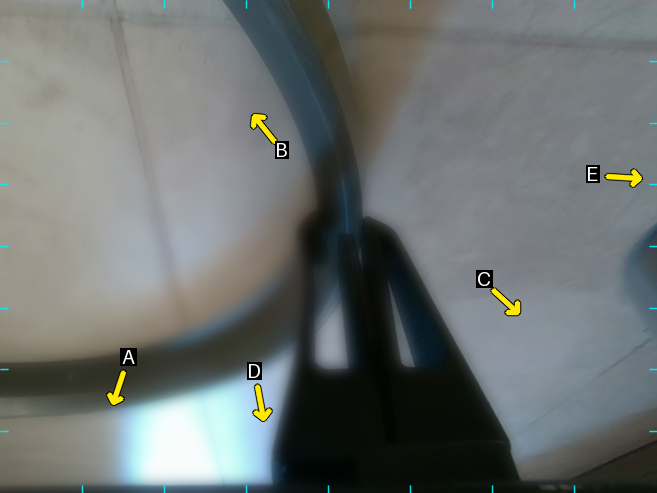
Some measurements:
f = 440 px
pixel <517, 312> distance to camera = 249 mm.
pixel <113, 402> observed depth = 206 mm.
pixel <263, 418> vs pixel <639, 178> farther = Pixel <263, 418>.
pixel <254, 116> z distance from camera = 124 mm.
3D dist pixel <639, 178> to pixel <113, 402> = 247 mm.
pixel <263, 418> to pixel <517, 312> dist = 172 mm.
